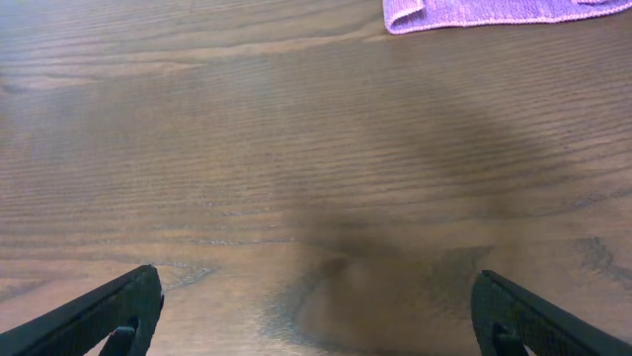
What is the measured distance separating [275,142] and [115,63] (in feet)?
0.628

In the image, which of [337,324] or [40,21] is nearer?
[337,324]

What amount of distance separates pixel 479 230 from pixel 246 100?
187 mm

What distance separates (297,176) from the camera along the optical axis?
21.4 centimetres

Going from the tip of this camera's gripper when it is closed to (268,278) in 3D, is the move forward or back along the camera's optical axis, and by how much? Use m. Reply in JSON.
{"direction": "forward", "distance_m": 0.089}

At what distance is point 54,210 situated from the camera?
0.227m

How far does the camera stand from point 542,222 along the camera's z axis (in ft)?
0.583

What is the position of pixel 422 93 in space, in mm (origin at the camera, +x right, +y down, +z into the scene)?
(79, -60, 232)

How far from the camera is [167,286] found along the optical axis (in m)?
0.189

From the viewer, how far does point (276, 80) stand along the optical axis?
25.8 centimetres

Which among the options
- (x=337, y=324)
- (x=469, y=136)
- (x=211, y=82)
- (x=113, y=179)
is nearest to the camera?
(x=337, y=324)

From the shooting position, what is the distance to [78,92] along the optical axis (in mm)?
286

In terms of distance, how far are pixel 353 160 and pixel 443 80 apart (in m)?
0.095

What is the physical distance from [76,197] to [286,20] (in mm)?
225

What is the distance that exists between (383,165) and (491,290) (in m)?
0.129

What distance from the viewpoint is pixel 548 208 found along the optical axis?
0.181m

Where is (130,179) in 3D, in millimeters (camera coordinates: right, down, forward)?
(-132, 2, 231)

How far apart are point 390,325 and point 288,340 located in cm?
5.3

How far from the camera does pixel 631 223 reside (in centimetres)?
17.1

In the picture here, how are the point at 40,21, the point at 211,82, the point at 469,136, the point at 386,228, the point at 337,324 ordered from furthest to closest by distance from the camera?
the point at 40,21 > the point at 211,82 > the point at 469,136 > the point at 386,228 > the point at 337,324

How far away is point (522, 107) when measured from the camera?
0.706 ft

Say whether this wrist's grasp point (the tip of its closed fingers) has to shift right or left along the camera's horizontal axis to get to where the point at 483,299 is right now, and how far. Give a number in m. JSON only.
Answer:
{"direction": "right", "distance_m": 0.048}

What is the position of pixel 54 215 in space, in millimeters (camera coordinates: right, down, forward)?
(-184, 27, 225)

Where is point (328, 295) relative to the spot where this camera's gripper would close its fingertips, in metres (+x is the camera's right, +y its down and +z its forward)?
(0.009, 0.030, 0.080)

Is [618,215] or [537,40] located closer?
[618,215]

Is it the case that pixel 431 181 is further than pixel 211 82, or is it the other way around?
pixel 211 82

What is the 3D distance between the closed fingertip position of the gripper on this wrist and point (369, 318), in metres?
0.087
